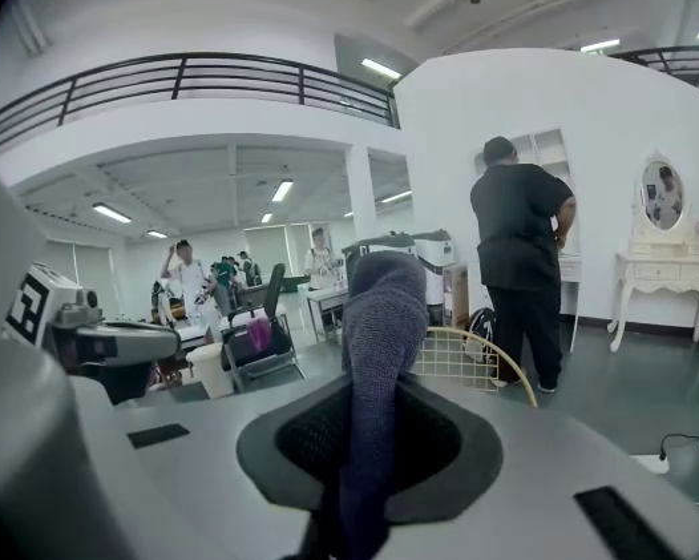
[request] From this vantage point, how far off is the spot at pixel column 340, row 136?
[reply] The depth is 2.21 m.
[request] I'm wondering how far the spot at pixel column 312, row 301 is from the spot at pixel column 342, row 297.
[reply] approx 0.39 m
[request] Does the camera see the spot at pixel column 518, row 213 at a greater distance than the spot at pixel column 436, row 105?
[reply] No.
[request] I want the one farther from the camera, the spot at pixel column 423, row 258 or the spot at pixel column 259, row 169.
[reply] The spot at pixel column 259, row 169 is deeper.
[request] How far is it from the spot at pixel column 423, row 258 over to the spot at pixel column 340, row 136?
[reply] 1.83 m or so.
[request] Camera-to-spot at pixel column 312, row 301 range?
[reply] 2.63 m, roughly.
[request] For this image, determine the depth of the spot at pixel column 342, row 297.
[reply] Close to 2.58 m.
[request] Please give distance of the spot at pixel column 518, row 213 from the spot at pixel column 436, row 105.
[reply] Close to 2.37 m.
